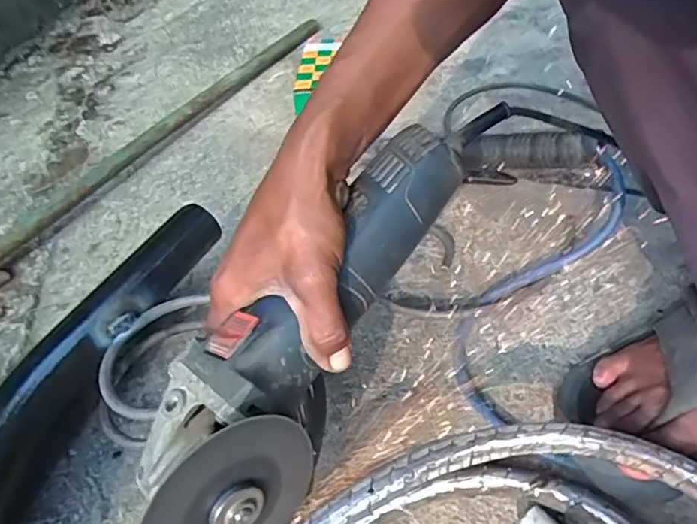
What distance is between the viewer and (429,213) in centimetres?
34.8

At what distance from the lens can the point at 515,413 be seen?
445mm

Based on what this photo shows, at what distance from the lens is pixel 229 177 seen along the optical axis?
27.28 inches

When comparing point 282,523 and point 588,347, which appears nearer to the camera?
point 282,523

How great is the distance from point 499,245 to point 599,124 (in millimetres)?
271

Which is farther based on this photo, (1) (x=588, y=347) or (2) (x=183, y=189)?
(2) (x=183, y=189)

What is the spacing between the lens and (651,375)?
41.0cm

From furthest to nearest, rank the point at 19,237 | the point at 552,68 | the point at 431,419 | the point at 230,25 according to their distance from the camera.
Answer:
the point at 230,25
the point at 552,68
the point at 19,237
the point at 431,419

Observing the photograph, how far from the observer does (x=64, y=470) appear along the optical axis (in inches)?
17.70

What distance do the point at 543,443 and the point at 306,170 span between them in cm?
22.3

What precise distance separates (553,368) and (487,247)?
148mm

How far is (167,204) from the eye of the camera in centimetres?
66.9

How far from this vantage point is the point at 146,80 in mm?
878

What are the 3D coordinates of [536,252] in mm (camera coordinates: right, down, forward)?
(186, -9, 558)

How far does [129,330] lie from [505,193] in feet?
1.328

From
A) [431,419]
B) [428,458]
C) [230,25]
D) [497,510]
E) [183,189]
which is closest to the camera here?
[428,458]

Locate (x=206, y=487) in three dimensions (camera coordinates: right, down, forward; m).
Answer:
(-0.068, 0.108, 0.271)

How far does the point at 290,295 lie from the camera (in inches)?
12.03

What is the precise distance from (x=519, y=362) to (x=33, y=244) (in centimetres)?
51.9

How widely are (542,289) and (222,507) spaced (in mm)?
357

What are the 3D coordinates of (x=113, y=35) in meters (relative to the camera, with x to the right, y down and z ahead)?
(-0.391, -0.377, 0.985)

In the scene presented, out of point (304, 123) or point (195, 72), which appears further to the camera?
point (195, 72)

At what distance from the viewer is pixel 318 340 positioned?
11.96 inches
